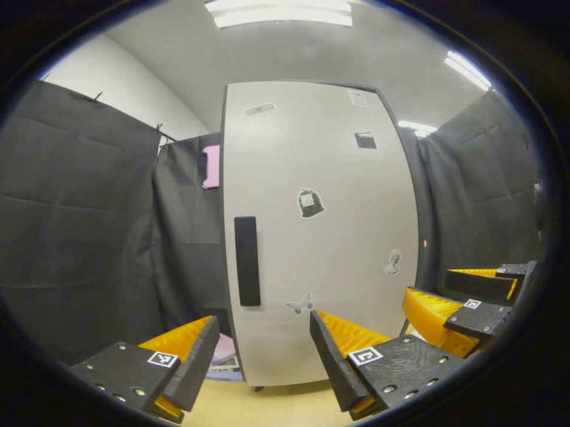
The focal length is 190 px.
Q1. Is distance camera to the surface at 167,154 smaller than 50 cm? Return a boolean.
A1. false

Q2. Okay, the surface at 112,287 versus the surface at 187,172: which one's closer to the camera?
A2. surface at 112,287

Q3. Based on this photo, what's the distance between the surface at 167,154 and the surface at 187,172 (cm)? Leave out the unit.
A3. 26.0

